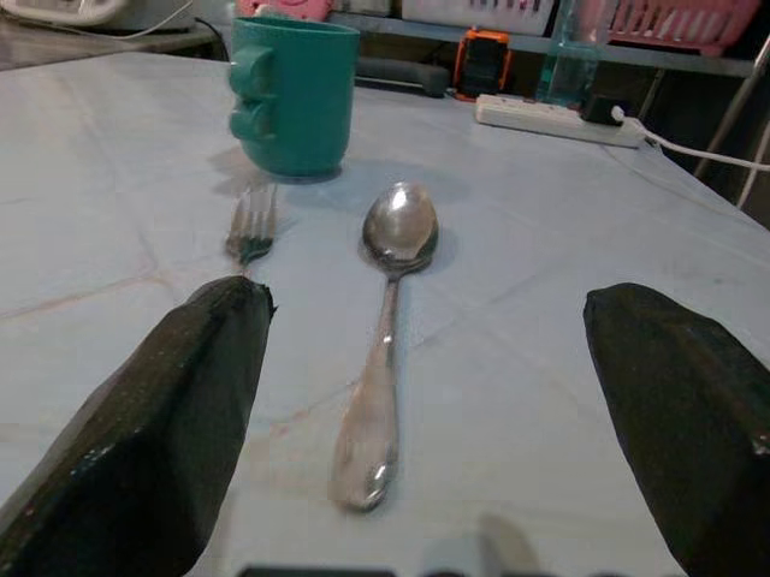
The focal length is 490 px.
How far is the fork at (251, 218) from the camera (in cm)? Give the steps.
Real size ≈ 2.6 cm
Opposite edges: (232, 214), (276, 225)
Size in pixels = √((276 − 232)² + (225 − 214)²) = 45 px
Distance = focal length × real size / size in pixels = 490 × 2.6 / 45 = 28.3 cm
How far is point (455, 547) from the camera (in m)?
0.124
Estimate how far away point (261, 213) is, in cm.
28.0
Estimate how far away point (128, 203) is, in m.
0.276
